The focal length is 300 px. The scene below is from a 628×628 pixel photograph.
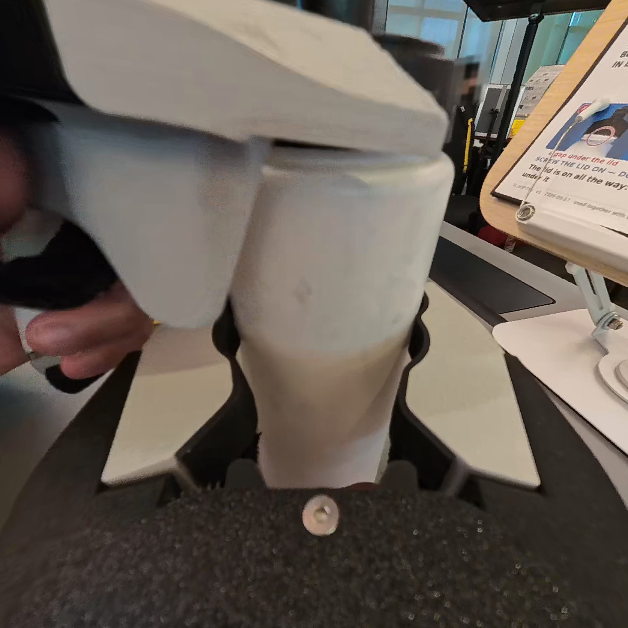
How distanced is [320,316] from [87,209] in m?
0.055

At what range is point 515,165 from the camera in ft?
0.800

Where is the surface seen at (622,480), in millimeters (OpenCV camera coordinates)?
(197, 106, 188)

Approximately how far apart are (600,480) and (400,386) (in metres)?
0.041

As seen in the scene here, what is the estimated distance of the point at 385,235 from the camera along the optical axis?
7.1cm

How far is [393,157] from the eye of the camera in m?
0.064

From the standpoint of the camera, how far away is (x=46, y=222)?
7.2 centimetres

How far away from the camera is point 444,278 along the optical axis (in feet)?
1.356

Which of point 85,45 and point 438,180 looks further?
point 438,180

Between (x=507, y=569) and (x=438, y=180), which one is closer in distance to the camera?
(x=507, y=569)

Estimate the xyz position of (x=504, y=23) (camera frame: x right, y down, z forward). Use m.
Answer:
(2.956, -4.507, 4.423)

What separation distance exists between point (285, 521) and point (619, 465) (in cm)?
26.3

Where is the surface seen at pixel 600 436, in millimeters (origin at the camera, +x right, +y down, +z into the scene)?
(208, 88, 213)

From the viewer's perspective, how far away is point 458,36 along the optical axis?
4.445 m

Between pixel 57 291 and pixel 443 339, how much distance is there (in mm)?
101

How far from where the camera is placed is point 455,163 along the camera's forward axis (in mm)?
1662

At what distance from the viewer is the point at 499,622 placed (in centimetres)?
3.9

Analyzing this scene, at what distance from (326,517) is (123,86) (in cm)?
7.0

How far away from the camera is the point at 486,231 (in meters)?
2.111

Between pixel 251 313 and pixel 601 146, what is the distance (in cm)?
26.6

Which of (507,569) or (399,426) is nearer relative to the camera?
(507,569)
